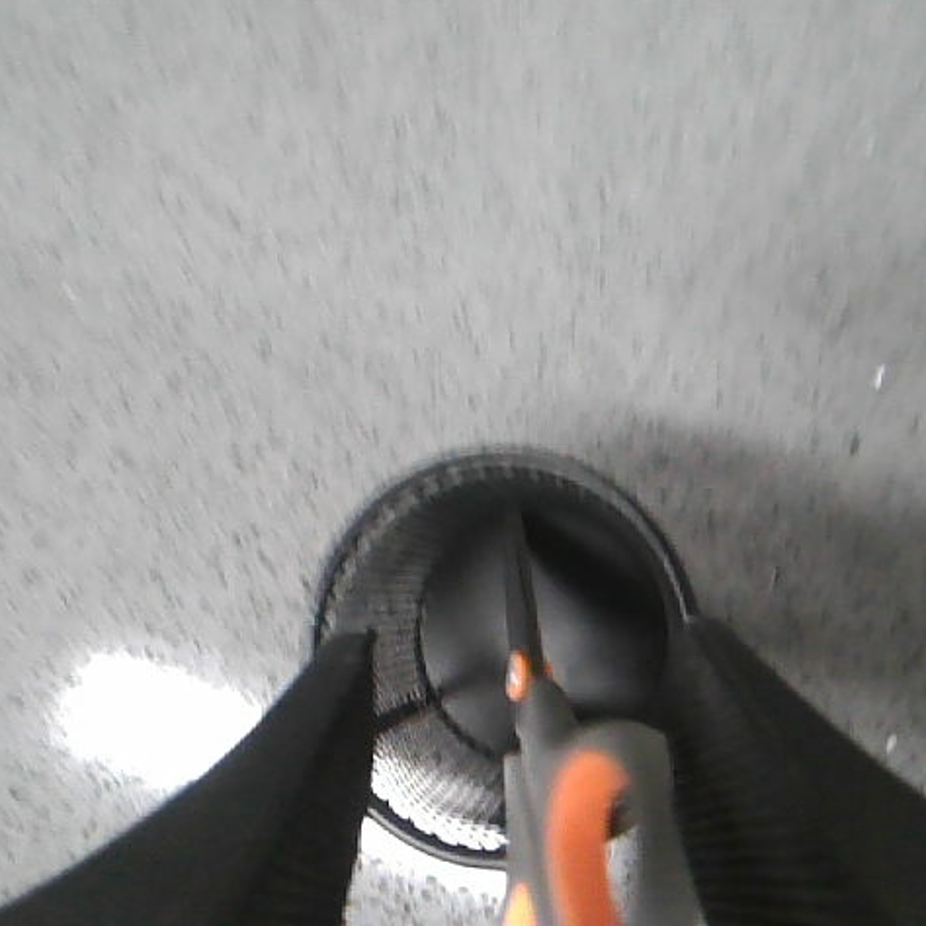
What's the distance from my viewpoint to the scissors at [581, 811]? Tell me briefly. That's 0.107m.
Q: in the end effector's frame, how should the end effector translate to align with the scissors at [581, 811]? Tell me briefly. 0.005m to the right and 0.006m down.
